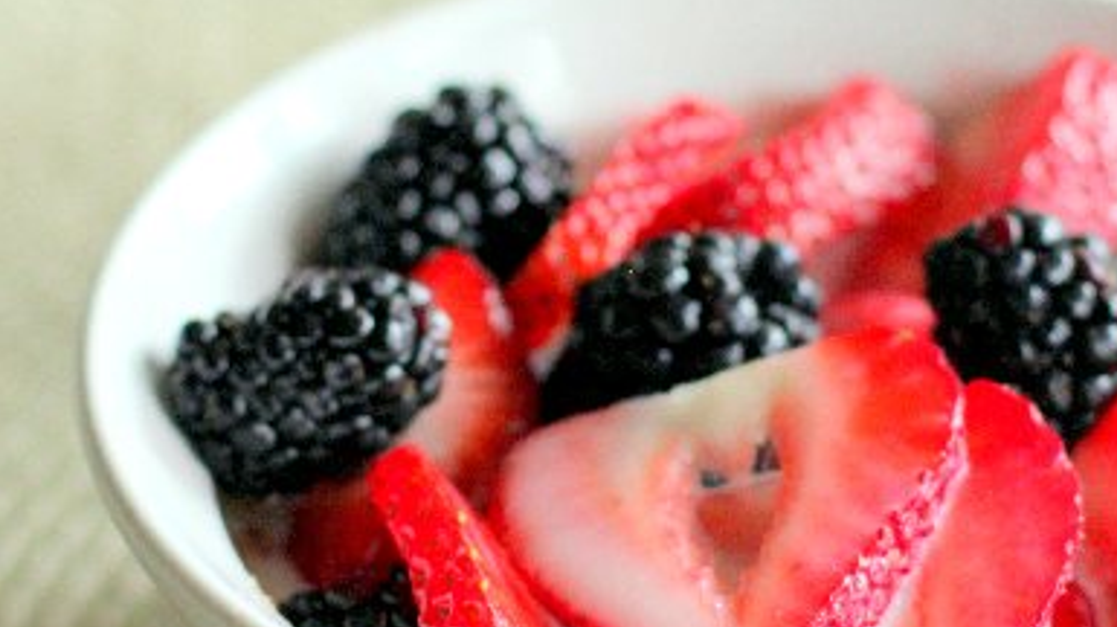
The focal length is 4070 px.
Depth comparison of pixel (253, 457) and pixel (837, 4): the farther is pixel (837, 4).
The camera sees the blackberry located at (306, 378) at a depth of 33.9 centimeters.
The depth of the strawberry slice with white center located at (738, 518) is 33.8 centimeters.
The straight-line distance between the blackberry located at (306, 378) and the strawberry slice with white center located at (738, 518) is 3.8 centimeters.
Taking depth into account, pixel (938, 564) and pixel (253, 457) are 5.9 centimeters apart.
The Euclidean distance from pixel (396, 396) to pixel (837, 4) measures 7.8 centimeters.
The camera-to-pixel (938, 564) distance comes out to 32.5 centimeters.
